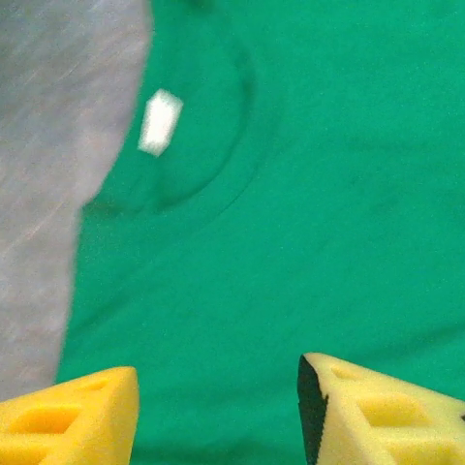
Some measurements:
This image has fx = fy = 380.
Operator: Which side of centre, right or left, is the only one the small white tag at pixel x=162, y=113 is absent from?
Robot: right
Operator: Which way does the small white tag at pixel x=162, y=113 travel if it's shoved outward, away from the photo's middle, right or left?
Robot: left
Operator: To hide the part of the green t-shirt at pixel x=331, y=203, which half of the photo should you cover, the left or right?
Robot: right
